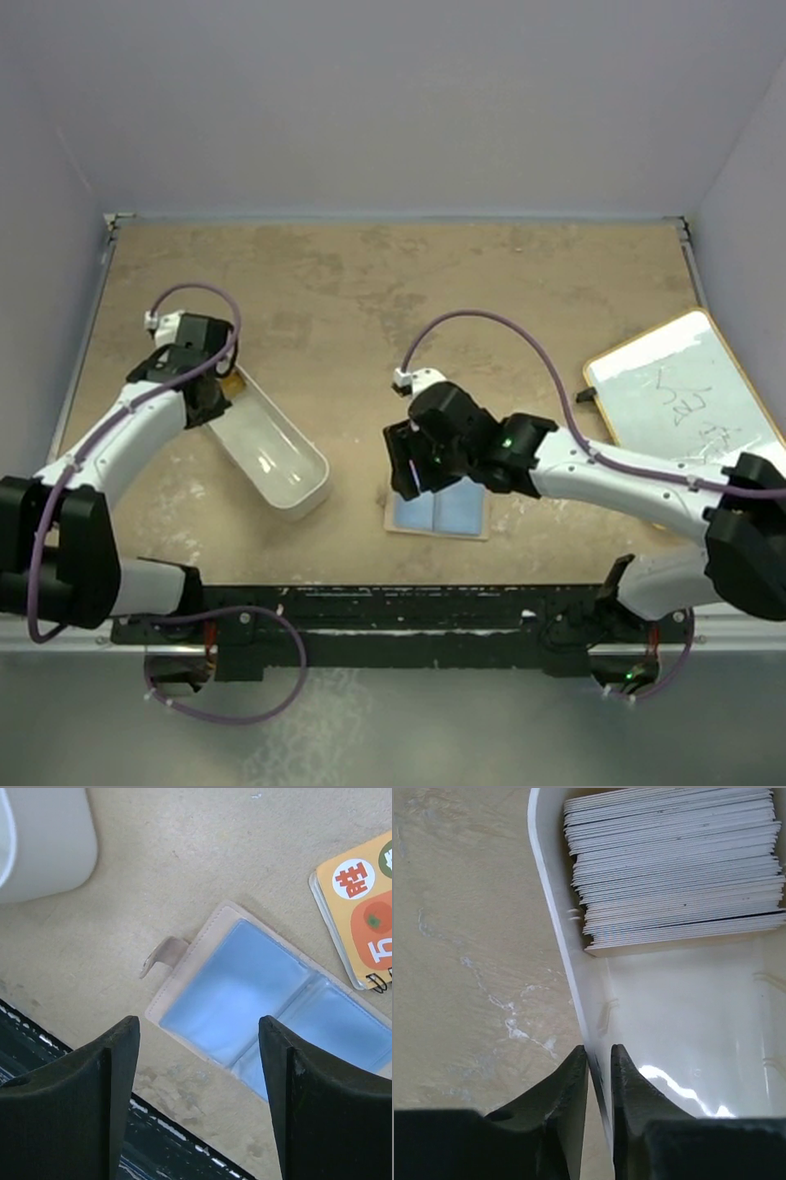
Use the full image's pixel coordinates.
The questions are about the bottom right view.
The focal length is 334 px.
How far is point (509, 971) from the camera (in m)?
0.213
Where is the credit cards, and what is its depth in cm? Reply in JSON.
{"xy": [674, 865], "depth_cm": 14.0}
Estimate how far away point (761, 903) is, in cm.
14.0
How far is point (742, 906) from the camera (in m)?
0.141
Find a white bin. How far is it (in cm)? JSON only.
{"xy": [708, 1036], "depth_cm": 20.6}
